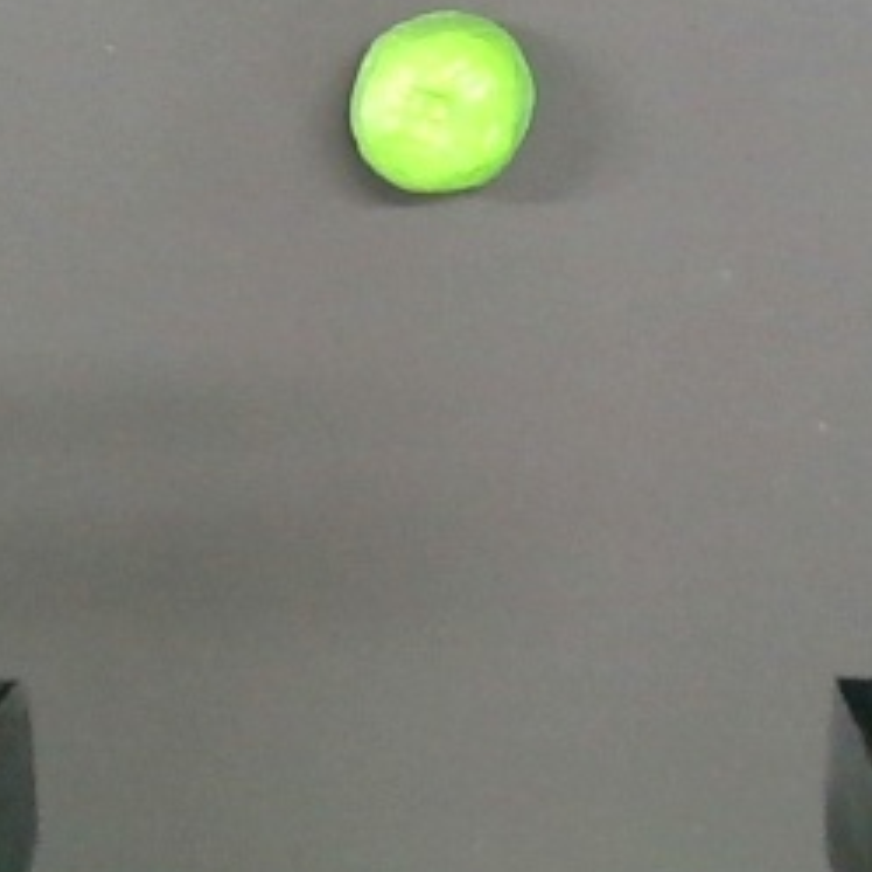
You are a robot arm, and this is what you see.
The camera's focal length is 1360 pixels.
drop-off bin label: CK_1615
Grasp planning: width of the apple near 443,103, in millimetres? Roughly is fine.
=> 72
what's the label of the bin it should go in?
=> bin CK_1615
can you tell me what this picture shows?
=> a bright green round object sits on a plain grey surface, with the dark tips of a gripper at the bottom corners.
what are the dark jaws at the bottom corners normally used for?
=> they're normally used for gripping and picking things up.
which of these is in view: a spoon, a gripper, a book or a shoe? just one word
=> gripper
